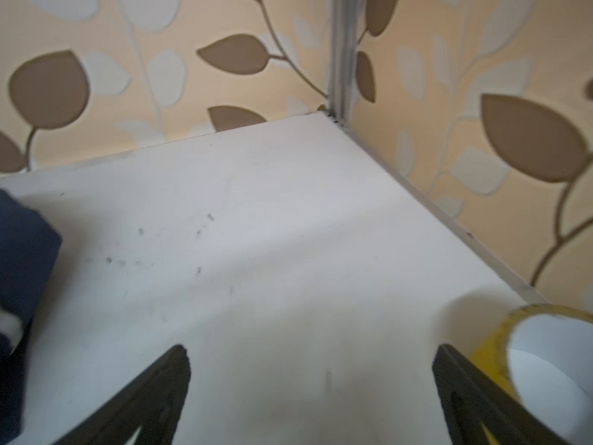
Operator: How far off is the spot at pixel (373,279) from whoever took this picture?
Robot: Roughly 0.222 m
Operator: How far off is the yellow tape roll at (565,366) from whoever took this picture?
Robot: Roughly 0.156 m
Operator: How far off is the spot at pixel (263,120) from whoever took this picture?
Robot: Roughly 0.500 m
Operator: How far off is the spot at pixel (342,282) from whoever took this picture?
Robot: Roughly 0.222 m
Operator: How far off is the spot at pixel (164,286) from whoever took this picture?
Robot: Roughly 0.228 m
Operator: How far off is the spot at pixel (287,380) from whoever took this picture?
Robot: Roughly 0.171 m
